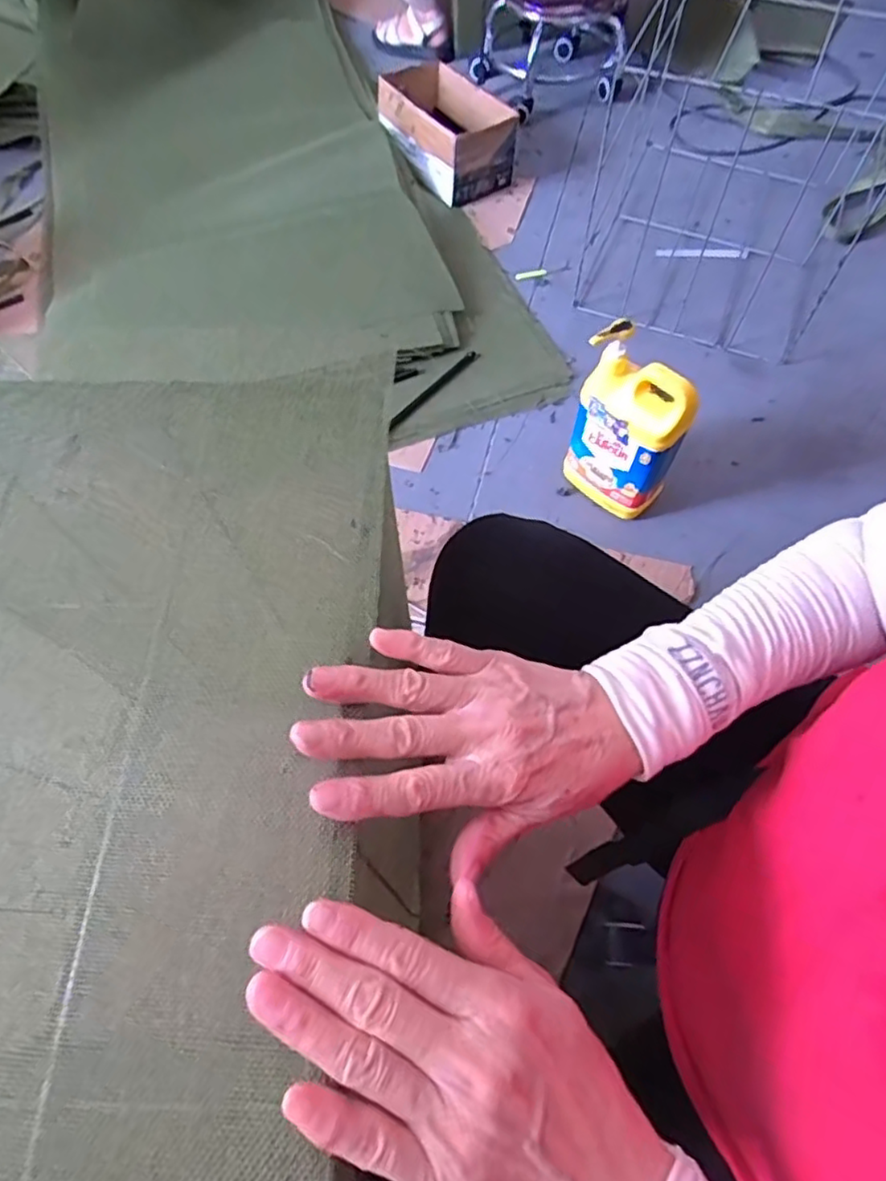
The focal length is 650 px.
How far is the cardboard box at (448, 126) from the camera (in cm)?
137.8
